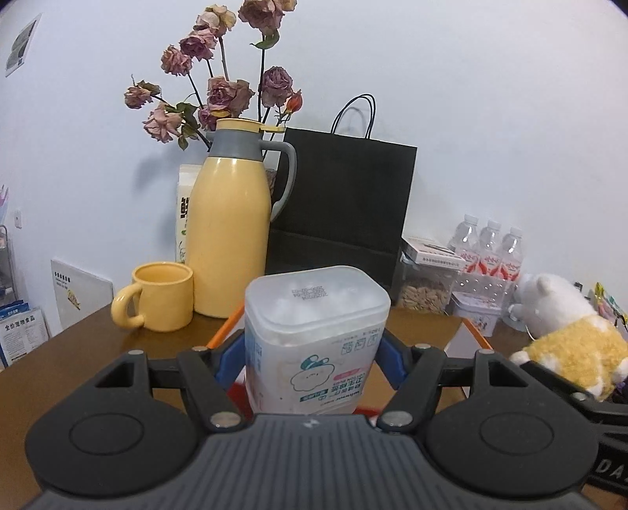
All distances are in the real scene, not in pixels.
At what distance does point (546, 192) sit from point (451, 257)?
0.38 meters

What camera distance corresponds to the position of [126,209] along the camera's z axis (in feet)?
2.41

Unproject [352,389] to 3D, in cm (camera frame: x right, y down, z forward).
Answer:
(1.9, 6.1, 12.9)

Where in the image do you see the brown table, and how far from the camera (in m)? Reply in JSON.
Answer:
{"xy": [98, 341], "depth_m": 0.313}

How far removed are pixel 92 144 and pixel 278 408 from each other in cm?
102.5

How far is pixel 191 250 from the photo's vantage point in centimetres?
43.2

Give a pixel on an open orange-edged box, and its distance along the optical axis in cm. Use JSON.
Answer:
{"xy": [469, 337], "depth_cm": 38.0}

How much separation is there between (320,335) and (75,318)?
49.69 inches

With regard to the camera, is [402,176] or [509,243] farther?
[509,243]

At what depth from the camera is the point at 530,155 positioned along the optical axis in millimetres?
527

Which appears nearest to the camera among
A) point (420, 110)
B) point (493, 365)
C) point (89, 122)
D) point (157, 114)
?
point (493, 365)

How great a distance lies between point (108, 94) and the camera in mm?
652

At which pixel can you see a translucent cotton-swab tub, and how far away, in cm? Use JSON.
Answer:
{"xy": [316, 326], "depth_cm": 10.6}

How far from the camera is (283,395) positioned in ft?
0.37

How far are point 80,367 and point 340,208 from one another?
491mm

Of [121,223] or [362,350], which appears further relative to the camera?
[121,223]

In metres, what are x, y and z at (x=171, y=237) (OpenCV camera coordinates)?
(-0.381, -0.065, 0.728)

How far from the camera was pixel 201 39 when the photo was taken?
0.34m

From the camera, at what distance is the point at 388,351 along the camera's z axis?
12.2cm

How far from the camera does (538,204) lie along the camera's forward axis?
553 millimetres
